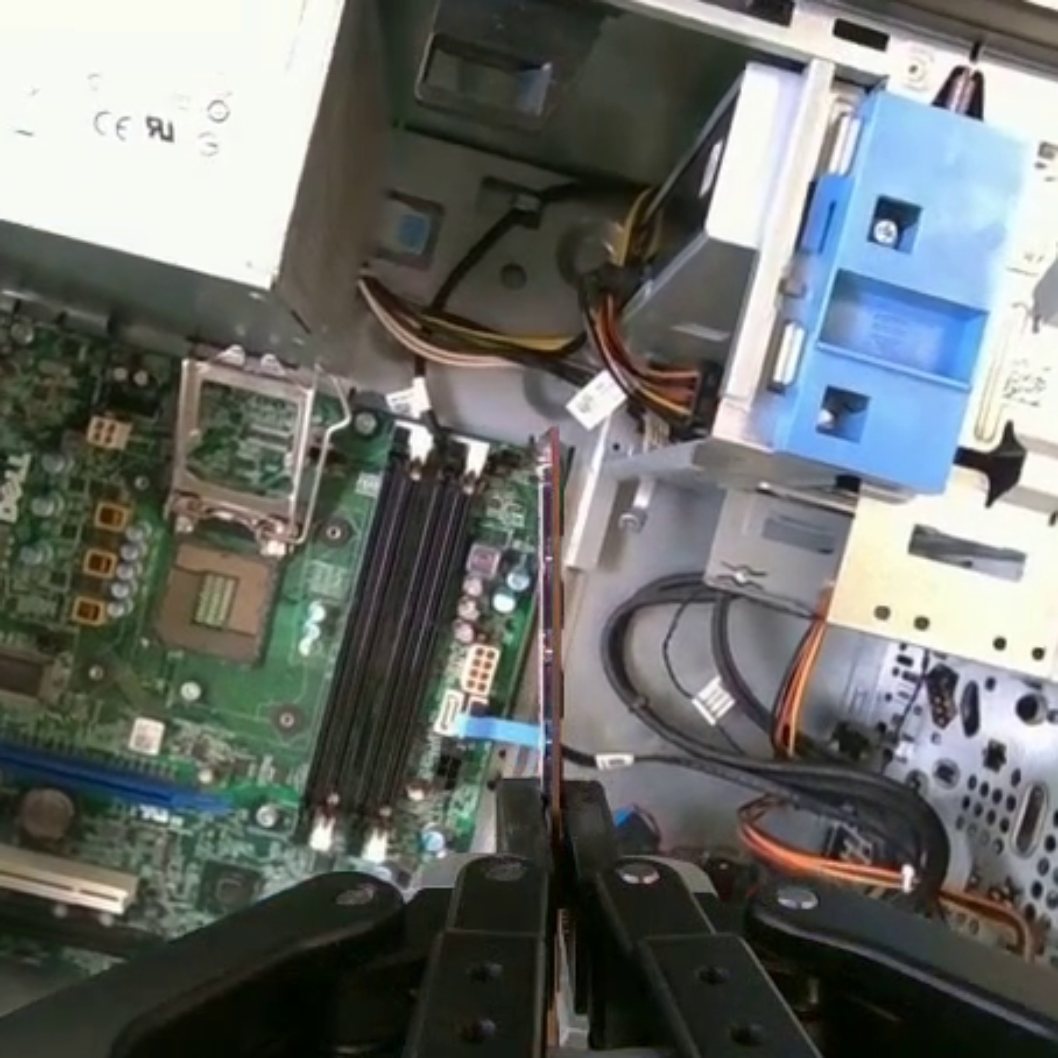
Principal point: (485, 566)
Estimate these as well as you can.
(1) Measured from the camera, what are the coordinates of the blue drive bracket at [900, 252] along x right, y down, z forward? Please use inches.
Solution: (3.6, -2.7, 8.0)
